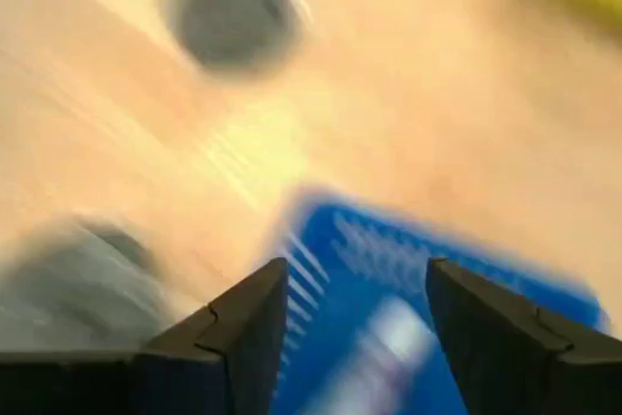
The gap from the gripper tips to the tray at column 341, row 234 is around 108 mm.
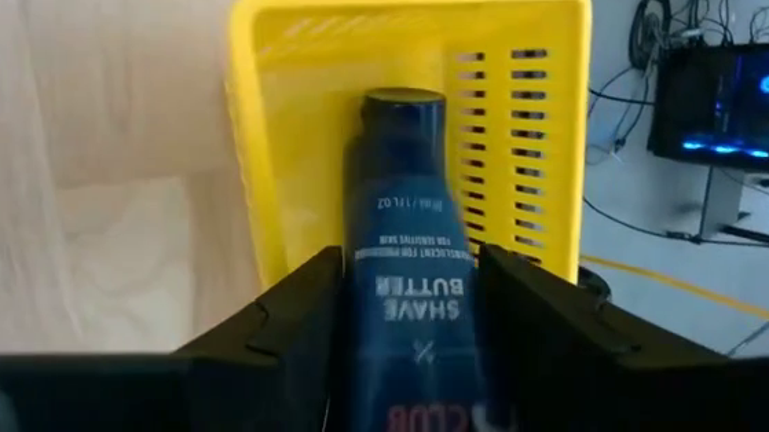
The gap from the gripper tips to the dark blue tube at column 399, row 233 is around 17 mm.
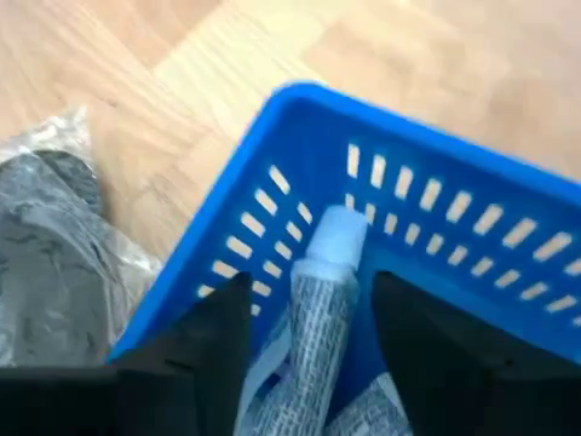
The gap from the gripper tips to the white tube at column 322, row 302 is around 5 mm.
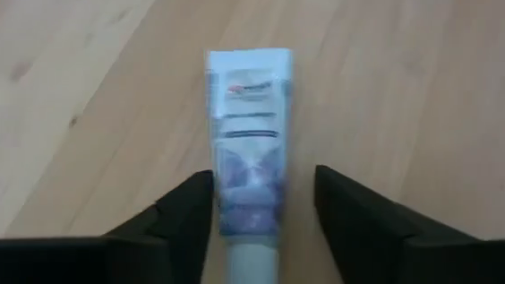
The gap from the gripper tips to the white tube at column 248, row 132 is around 23 mm.
